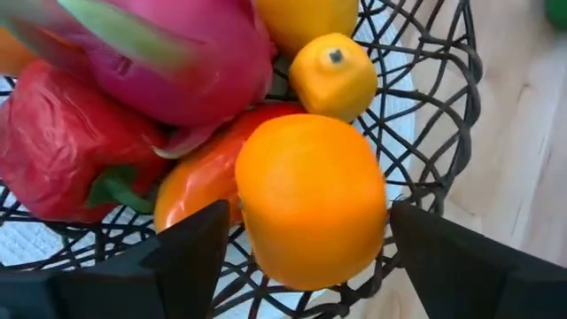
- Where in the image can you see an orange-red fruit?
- (191, 199)
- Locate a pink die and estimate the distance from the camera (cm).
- I can't find the pink die in this picture.
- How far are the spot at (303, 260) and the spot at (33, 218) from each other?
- around 19.5 cm
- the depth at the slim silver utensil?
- I don't see the slim silver utensil anywhere in the frame.
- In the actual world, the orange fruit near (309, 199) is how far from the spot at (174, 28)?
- around 9.0 cm
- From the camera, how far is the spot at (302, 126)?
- around 11.4 cm
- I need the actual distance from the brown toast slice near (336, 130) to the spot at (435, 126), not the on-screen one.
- I can't spot any brown toast slice.
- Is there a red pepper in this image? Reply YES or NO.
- YES
